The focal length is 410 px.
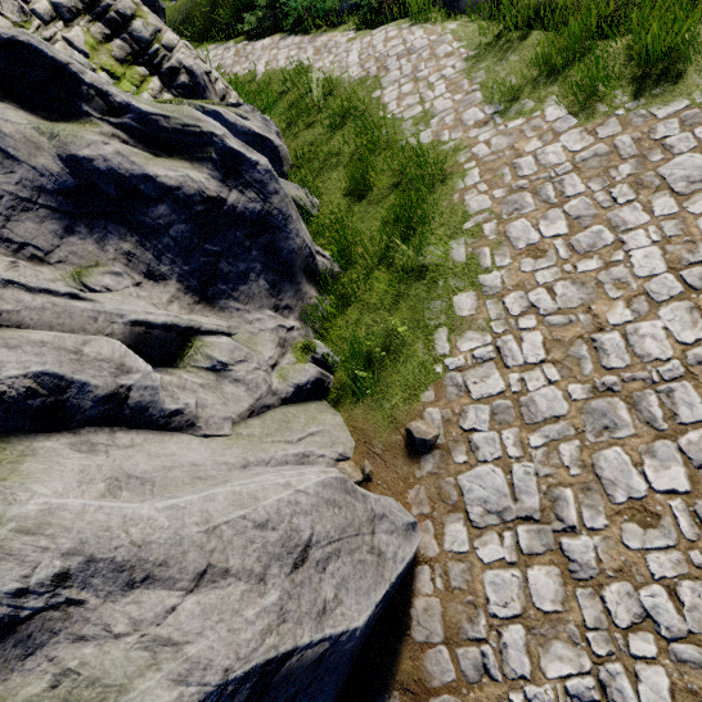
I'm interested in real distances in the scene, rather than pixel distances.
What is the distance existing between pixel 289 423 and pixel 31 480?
2.01 m

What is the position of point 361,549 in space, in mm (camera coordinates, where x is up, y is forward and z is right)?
(-1241, 2490, 73)

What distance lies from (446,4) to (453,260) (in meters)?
8.79

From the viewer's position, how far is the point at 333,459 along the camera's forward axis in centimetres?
394

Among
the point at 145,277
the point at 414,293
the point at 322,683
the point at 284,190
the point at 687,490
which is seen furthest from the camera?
the point at 414,293

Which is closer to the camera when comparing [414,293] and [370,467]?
[370,467]

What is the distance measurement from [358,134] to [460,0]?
5636 mm

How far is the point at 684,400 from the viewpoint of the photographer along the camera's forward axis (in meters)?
3.28

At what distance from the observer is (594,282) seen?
4069 millimetres

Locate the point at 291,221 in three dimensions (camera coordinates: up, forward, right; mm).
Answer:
(1369, 4548, -626)

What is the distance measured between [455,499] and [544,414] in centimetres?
113

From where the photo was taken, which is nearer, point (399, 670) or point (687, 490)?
point (687, 490)

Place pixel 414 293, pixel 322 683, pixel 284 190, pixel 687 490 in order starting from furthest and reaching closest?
pixel 414 293
pixel 284 190
pixel 687 490
pixel 322 683

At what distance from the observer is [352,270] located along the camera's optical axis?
551 cm

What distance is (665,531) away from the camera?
2.96 meters

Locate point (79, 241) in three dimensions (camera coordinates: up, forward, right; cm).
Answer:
(88, 354, -220)

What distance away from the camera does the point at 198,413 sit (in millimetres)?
3477

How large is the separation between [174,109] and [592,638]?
18.7ft

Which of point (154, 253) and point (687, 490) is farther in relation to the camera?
point (154, 253)

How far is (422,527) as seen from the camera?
3.61 m

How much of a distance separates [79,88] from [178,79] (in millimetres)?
4965

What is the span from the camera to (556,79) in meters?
5.89

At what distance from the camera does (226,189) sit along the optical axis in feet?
13.5
